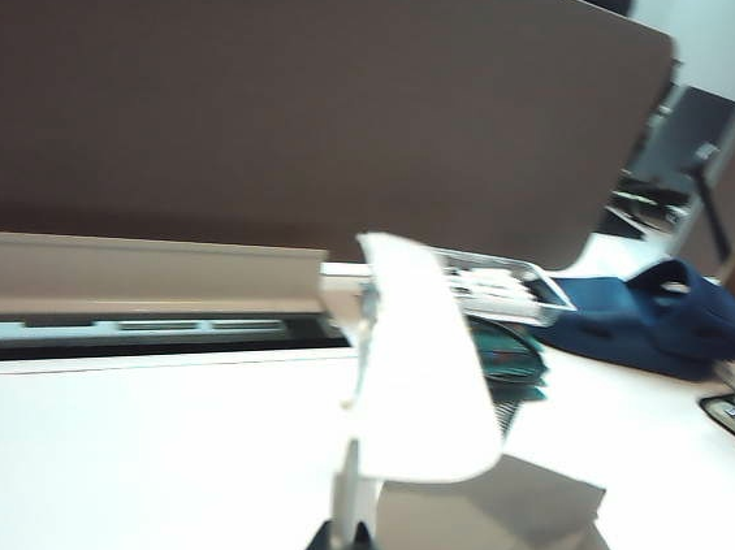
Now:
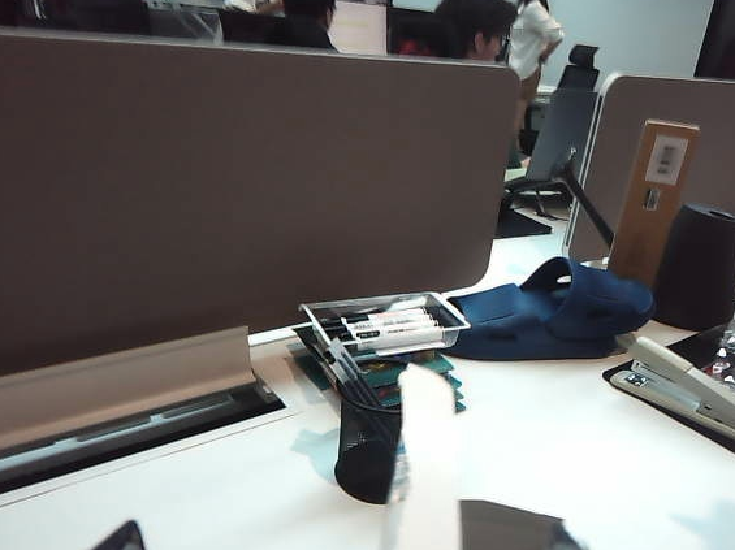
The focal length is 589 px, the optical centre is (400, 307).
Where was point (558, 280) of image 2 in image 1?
[664, 286]
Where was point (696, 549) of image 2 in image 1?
out of view
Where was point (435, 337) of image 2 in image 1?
[528, 312]
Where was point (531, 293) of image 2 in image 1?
[634, 292]
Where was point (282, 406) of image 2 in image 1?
[347, 345]
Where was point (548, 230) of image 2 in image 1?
[641, 237]
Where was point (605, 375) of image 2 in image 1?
[703, 402]
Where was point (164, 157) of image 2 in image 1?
[289, 36]
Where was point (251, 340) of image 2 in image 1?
[324, 268]
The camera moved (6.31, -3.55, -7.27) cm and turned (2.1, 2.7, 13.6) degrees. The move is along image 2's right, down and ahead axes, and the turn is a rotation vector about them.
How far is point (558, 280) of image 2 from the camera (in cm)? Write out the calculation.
Same point in image 1: (664, 286)
Lens distortion: small
With the camera's turn undone = (664, 286) rotated by (-2.1, -2.7, -13.6) degrees = (622, 251)
Shift in x = 622 − 558 = 64 px
Pixels from centre = 622 − 400 = 222 px
Depth = (focal length × move right − pixels from centre × move ahead) / shift = (589 × 6.31 − 222 × (-7.27)) / 64 = (3716.59 − (-1613.94)) / 64 = 5330.53 / 64 = 83.3 cm
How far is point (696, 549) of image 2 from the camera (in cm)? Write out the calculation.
Same point in image 1: out of view, so can't triangulate
Depth ≈ 50.9 cm
